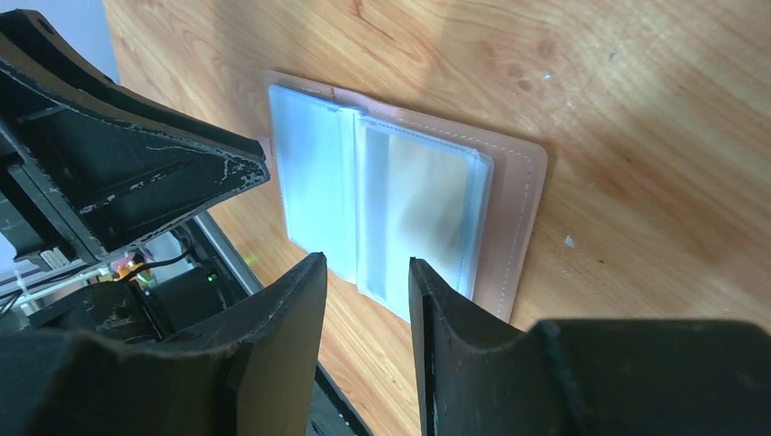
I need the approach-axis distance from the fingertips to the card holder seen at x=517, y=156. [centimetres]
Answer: approximately 1.0 centimetres
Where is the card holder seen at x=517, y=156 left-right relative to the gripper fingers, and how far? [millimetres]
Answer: 48 millimetres to the right
